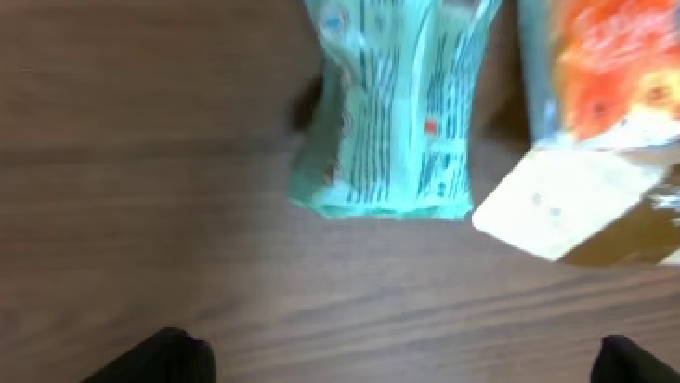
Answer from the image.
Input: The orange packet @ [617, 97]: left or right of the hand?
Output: Right for the orange packet @ [617, 97].
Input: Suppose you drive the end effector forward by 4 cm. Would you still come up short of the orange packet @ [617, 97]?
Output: yes
